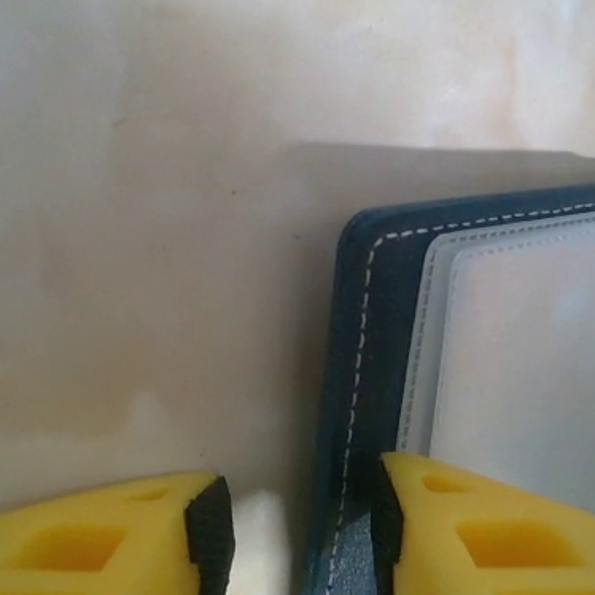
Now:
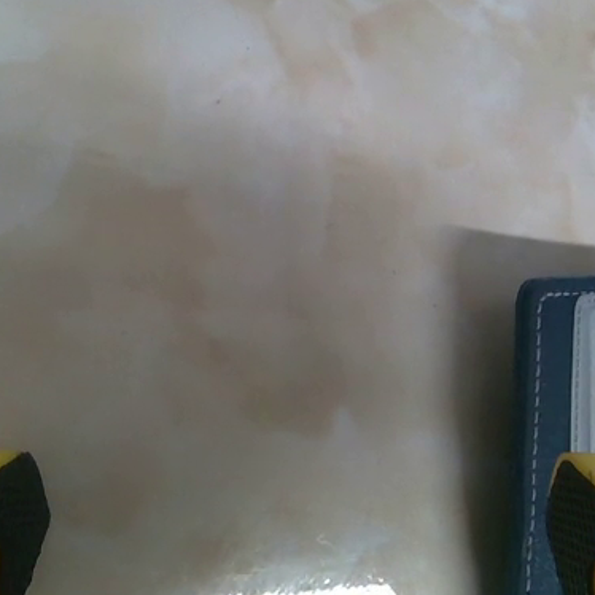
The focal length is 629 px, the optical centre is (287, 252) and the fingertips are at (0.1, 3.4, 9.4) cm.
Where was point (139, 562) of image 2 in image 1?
out of view
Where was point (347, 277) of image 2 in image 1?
[149, 205]
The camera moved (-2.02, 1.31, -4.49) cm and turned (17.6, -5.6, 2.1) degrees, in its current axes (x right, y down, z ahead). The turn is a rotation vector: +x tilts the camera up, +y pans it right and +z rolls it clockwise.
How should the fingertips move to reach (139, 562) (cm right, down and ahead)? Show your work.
In image 1: out of view, so can't triangulate
Depth by eye ≈ 10.1 cm
Right of the camera = (x − centre x) × depth / focal length = (139 − 287) × 10.1 / 629 = -2.4 cm
Down from the camera = (y − centre y) × depth / focal length = (562 − 252) × 10.1 / 629 = 5.0 cm
Offset = (right, down, depth) − fingertips = (-2.4, 5.0, 10.1) − (0.1, 3.4, 9.4) = (-2.5, 1.6, 0.7) cm
Would the fingertips close on that exact spot? maybe
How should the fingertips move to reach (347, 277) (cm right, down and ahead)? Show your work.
In image 1: (149, 205)
Lens distortion: small
Without the rotation = (149, 205) rotated by (-17.6, 5.6, -2.1) degrees = (212, 404)
Disparity in x = 212 − 347 = -135 px
Pixels from centre = 212 − 287 = -75 px
Depth = (focal length × move right − pixels from centre × move ahead) / disparity = (629 × (-2.02) − (-75) × (-4.49)) / (-135) = (-1270.58 − 336.75) / (-135) = -1607.33 / (-135) = 11.9 cm
Right of the camera = (x − centre x) × depth / focal length = (347 − 287) × 11.9 / 629 = 1.1 cm
Down from the camera = (y − centre y) × depth / focal length = (277 − 252) × 11.9 / 629 = 0.5 cm
Offset = (right, down, depth) − fingertips = (1.1, 0.5, 11.9) − (0.1, 3.4, 9.4) = (1.0, -2.9, 2.5) cm
Would the fingertips close on that exact spot? no
